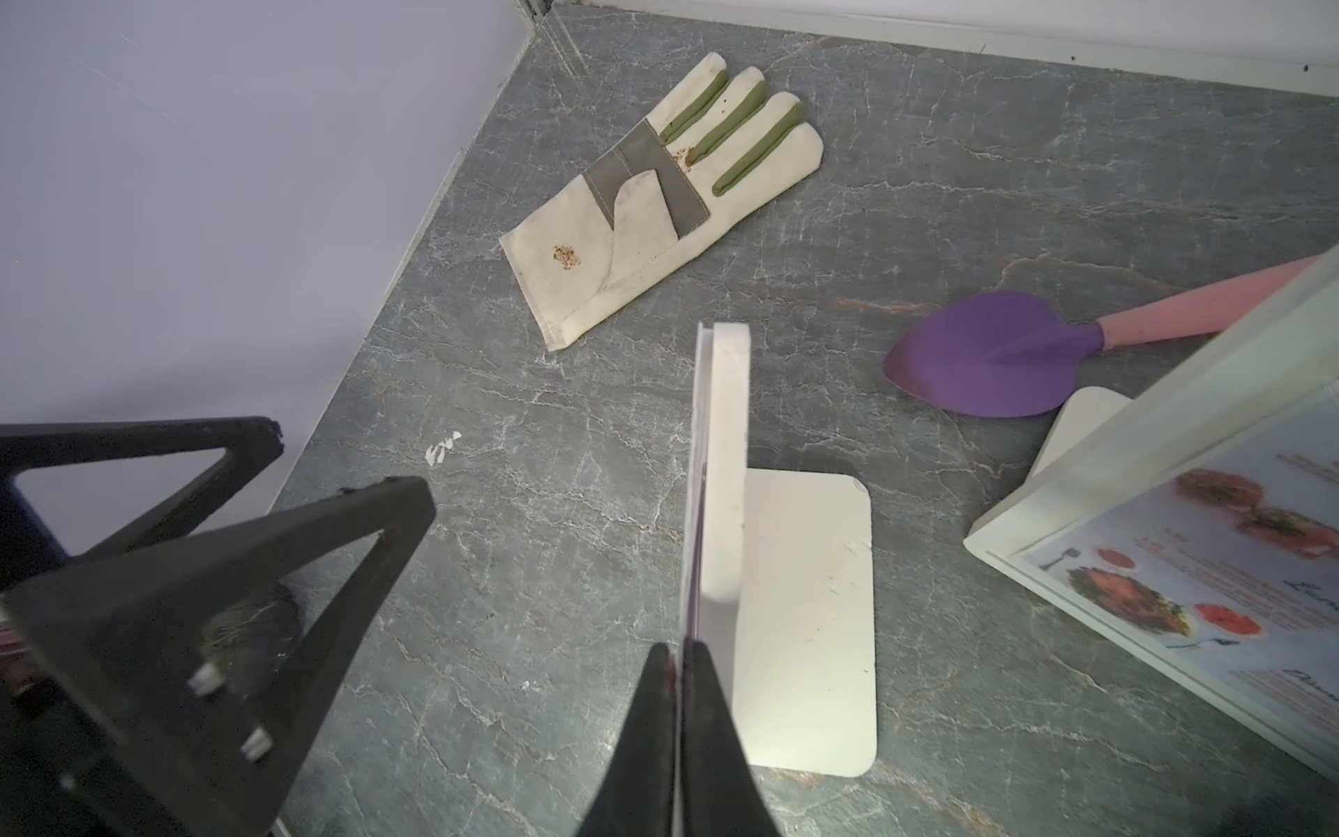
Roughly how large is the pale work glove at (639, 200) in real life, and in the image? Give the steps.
Physical size ~ 25.4 cm
Opposite edges: (521, 287), (788, 92)
Size in the image = sqrt((788 - 521)**2 + (287 - 92)**2) = 331 px
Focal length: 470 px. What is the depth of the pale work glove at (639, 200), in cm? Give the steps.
Distance = focal length * physical size / size in the image = 470 * 25.4 / 331 = 36.1 cm
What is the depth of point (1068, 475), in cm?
17.1
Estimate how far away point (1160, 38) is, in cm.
28.1
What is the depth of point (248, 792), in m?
0.10
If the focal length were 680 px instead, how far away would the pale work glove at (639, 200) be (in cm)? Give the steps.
Distance = focal length * physical size / size in the image = 680 * 25.4 / 331 = 52.2 cm
